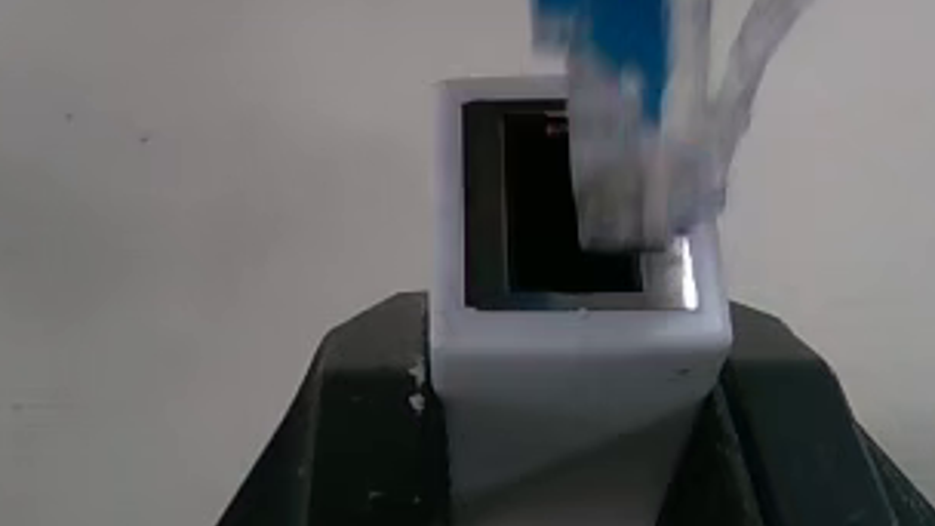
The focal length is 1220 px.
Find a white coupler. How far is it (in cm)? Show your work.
Location: (564, 419)
Opposite edges: (432, 313), (727, 313)
Size in pixels = 727 - 432 = 295 px
True size ≈ 1.8 cm
Depth = focal length * true size / size in pixels = 1220 * 1.8 / 295 = 7.4 cm
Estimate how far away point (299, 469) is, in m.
0.07
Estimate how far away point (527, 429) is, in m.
0.08
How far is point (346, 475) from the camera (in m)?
0.07
